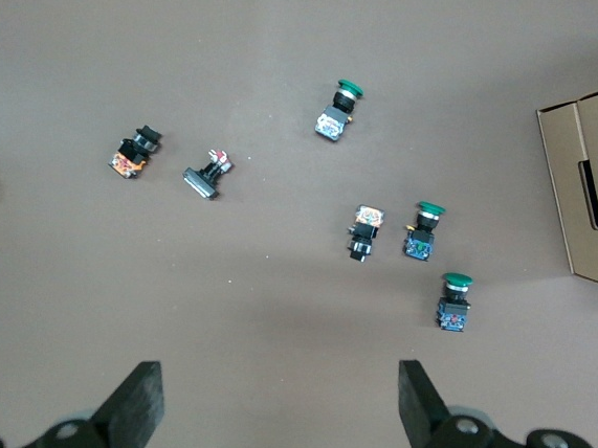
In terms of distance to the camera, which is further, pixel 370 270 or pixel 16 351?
pixel 16 351

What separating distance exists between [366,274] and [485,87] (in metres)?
0.310

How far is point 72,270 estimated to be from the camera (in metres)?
0.614

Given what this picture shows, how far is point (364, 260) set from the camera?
1.920 ft

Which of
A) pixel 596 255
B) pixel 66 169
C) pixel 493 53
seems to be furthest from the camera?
pixel 66 169

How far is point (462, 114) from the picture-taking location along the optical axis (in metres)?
0.560

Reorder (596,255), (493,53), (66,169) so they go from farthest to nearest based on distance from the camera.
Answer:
(66,169) > (493,53) > (596,255)

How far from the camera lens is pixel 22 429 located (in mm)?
644

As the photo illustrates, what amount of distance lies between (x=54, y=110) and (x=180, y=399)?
18.49 inches

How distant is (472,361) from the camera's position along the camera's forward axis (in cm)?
59.0

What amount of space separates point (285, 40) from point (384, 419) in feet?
1.882

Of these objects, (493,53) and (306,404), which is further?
(306,404)

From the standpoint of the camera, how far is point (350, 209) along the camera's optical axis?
581 millimetres

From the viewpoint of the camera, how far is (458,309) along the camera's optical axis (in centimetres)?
55.4

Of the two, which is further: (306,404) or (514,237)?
(306,404)

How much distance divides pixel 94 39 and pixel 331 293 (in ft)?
1.634

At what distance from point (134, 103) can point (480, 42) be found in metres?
0.492

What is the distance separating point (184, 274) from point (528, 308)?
506 mm

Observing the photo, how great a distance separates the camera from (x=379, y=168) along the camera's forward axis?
57.3cm

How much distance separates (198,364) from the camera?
616 mm

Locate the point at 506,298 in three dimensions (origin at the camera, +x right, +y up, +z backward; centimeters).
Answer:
(30.2, -10.9, -57.9)

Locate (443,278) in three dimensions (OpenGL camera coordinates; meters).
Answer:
(0.210, -0.080, -0.582)

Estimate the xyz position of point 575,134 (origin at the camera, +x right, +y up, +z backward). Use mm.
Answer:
(339, 110, -486)
